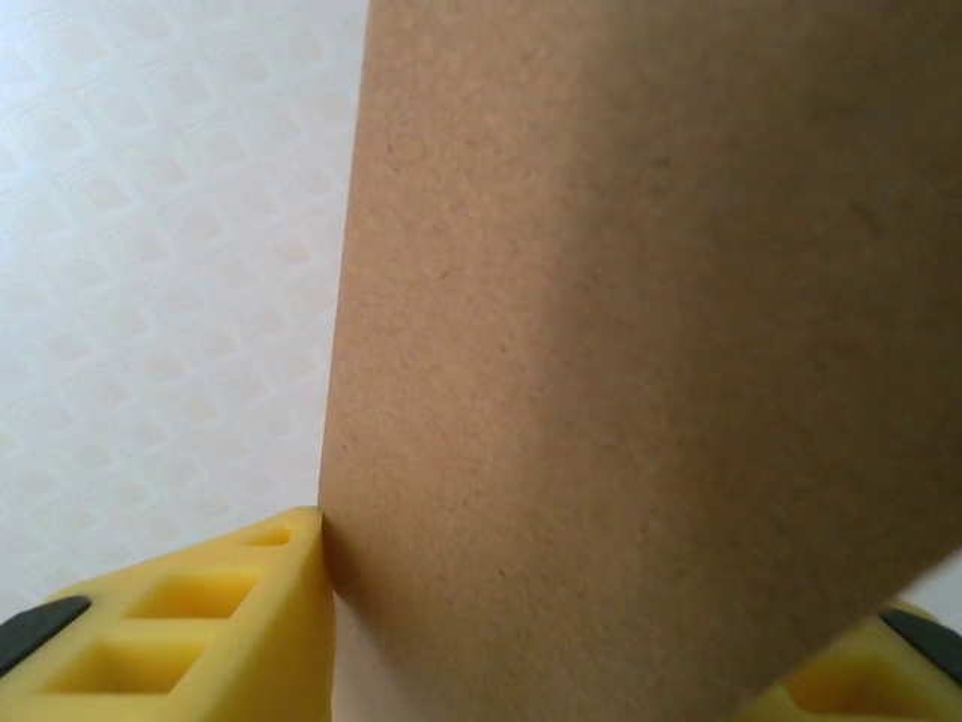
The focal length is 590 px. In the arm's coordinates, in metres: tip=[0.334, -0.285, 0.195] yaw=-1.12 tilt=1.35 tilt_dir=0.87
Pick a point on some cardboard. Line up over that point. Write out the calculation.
Cardboard: pixel (642, 432)
Going straight down, the gripper lands at: (484, 542)
Gap right in the picture ≈ 0.051 m
Gap up in the picture ≈ -0.006 m, after correcting for the viewing angle (in raw pixels, the point is above the landing spot)
Picture right, in the arm's axes = (cos(yaw), sin(yaw)) = (cos(-1.12), sin(-1.12)) = (0.436, -0.900)
Picture up, in the arm's axes = (-sin(yaw), cos(yaw)) = (0.900, 0.436)
Move = gap right · picture right + gap up · picture up = 0.051 · (0.436, -0.900) + (-0.006) · (0.900, 0.436) = (0.017, -0.049) m
Goal = tip + move = (0.334, -0.285) + (0.017, -0.049) = (0.351, -0.334) m
Distance to move = √(0.017² + (-0.049)²) = 0.052 m
Lined up already (within 0.02 m)? 0.052 ≥ 0.02, so no
